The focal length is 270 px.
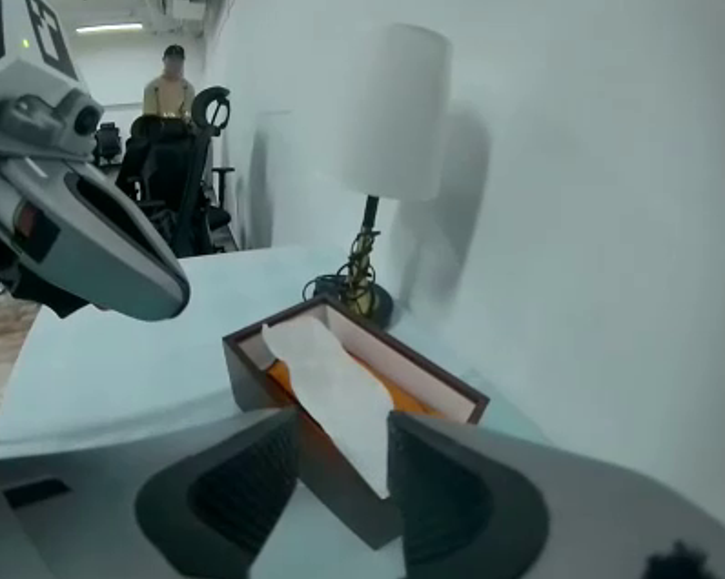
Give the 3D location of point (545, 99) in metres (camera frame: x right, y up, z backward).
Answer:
(0.204, 0.203, -0.232)

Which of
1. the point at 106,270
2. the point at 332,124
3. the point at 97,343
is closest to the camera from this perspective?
the point at 106,270

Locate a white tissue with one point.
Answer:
(332, 372)

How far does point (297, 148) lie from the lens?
769mm

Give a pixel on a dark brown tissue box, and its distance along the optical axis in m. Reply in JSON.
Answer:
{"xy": [246, 368], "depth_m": 0.215}

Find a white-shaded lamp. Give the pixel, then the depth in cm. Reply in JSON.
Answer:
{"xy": [387, 128], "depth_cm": 24.4}

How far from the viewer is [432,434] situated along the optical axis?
89mm

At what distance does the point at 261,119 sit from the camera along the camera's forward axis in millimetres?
1059

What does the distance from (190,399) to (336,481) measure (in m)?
0.189

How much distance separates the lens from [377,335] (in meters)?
0.276

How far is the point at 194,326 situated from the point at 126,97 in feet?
18.750

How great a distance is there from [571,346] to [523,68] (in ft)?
1.048

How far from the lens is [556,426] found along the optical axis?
28.3cm

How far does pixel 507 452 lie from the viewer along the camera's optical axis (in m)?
0.069

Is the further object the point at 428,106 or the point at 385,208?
the point at 385,208

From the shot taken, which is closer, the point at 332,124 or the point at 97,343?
the point at 97,343

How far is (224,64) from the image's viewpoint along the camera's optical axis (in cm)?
179.6

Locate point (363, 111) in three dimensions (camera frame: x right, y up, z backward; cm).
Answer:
(0.3, 17.8, -24.4)

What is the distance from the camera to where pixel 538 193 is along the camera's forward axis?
26.9cm

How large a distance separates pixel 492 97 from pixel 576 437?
42.0 centimetres
